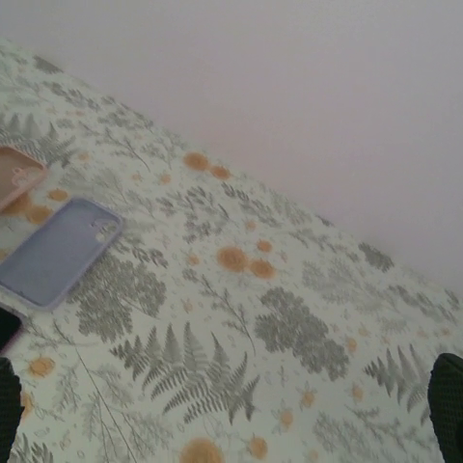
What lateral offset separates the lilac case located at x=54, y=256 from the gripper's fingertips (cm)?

left by 19.7

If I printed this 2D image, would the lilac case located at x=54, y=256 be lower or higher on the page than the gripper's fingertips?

higher

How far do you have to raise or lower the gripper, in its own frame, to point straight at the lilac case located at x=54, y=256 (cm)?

down by 14.9

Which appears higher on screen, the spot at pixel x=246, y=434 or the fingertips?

the fingertips

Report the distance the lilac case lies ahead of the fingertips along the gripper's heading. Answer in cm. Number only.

33.3

